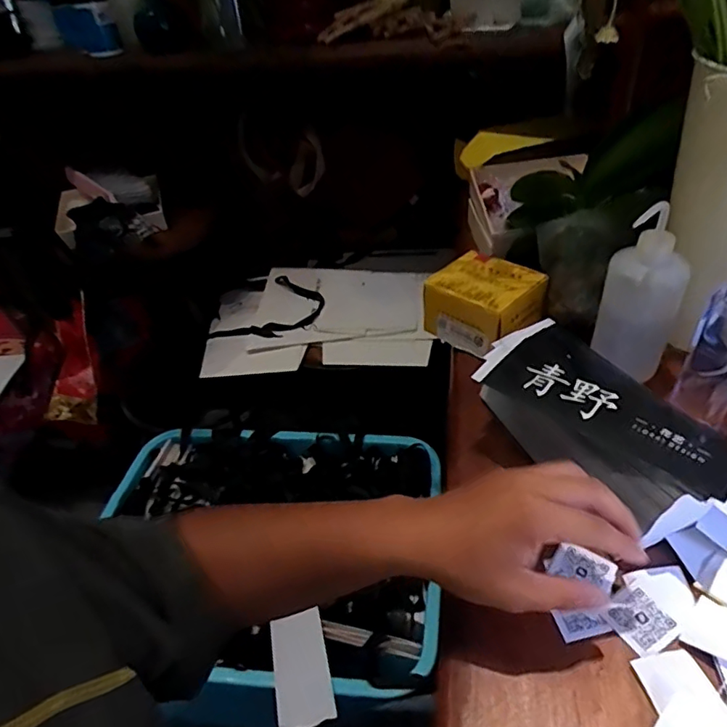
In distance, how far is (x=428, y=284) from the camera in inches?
25.53

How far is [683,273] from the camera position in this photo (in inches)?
20.12

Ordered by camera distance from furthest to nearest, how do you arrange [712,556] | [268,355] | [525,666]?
1. [268,355]
2. [712,556]
3. [525,666]

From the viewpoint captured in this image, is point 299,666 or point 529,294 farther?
point 299,666

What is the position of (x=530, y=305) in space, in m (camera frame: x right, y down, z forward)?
(0.199, -0.069, 0.637)

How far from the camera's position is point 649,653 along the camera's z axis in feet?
1.26

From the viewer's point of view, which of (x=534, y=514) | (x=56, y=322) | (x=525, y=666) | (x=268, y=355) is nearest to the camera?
(x=534, y=514)

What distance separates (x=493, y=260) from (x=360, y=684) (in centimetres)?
59.6

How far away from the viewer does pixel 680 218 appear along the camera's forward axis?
568 millimetres

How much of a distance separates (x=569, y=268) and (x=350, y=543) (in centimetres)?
42.1

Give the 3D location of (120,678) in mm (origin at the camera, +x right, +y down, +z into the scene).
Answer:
(-125, 162, 275)

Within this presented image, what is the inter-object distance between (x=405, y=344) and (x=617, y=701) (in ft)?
2.41

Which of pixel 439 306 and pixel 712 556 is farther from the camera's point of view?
pixel 439 306

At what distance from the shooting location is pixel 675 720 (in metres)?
0.34

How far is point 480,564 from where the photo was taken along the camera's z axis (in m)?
0.36

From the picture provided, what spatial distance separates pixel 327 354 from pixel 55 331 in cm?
89.9

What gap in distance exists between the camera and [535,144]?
36.17 inches

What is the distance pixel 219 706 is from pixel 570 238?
0.76 metres

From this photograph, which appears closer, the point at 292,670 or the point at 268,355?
the point at 292,670

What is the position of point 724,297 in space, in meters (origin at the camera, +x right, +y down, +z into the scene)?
(0.308, -0.057, 0.456)

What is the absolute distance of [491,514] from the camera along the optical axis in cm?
35.4

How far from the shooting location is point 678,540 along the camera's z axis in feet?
1.44

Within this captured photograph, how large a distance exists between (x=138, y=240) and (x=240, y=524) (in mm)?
691
